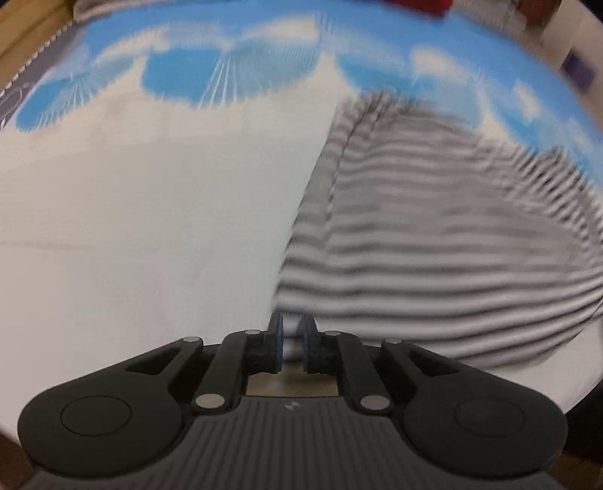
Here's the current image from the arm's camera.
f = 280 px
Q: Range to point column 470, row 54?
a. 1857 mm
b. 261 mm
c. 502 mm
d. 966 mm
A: c
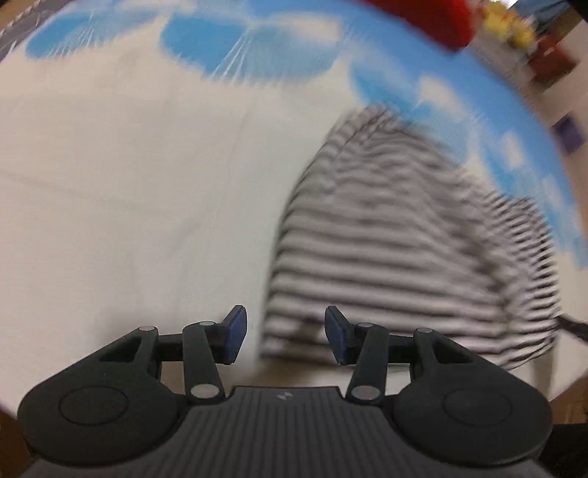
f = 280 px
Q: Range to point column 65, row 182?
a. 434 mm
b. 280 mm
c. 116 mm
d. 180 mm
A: d
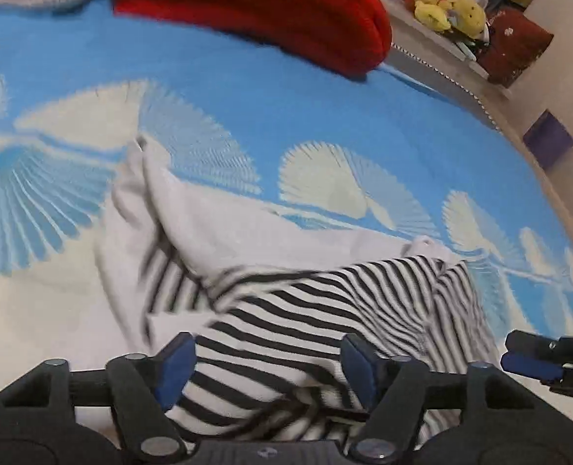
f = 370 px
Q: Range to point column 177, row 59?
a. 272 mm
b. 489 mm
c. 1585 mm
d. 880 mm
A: b
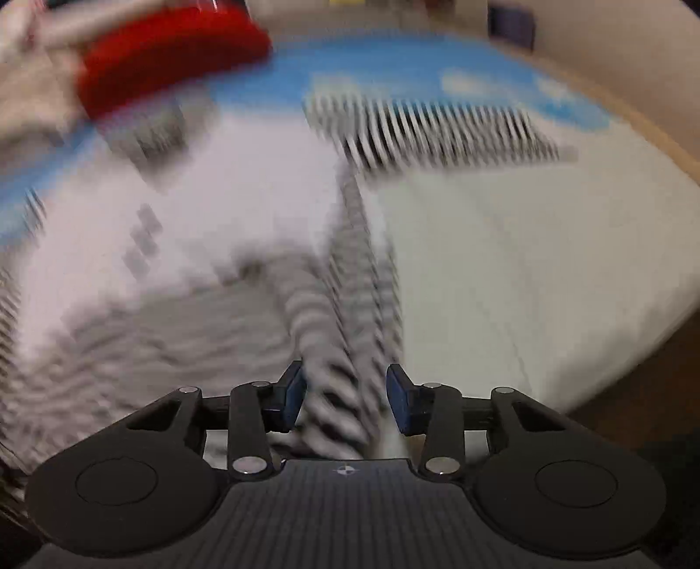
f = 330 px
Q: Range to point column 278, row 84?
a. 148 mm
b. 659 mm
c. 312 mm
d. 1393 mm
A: b
